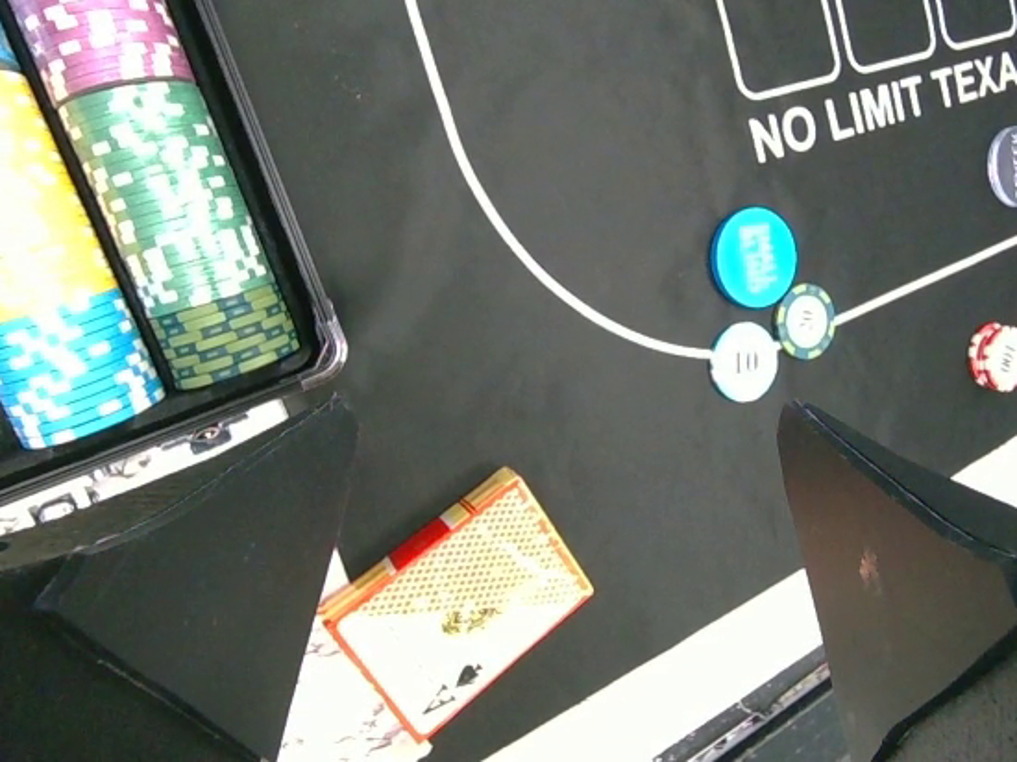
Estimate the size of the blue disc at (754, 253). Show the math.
True size ≈ 5.0 cm
Edge pixels: (754, 208), (754, 307)
Size in pixels = 307 - 208 = 99 px
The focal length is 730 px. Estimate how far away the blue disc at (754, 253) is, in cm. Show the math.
Depth = focal length * true size / size in pixels = 730 * 5.0 / 99 = 36.9 cm
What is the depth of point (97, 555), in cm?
7.4
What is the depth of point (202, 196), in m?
0.222
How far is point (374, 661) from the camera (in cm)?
27.3
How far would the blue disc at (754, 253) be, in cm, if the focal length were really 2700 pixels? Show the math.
Depth = focal length * true size / size in pixels = 2700 * 5.0 / 99 = 136.4 cm
